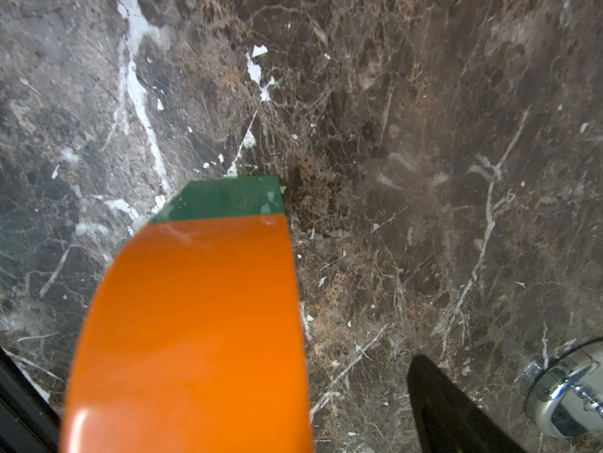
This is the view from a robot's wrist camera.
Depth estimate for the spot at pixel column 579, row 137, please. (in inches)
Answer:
7.7
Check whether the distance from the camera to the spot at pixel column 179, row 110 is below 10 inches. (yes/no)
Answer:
Yes.
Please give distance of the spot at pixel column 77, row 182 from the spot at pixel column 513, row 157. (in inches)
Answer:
12.0
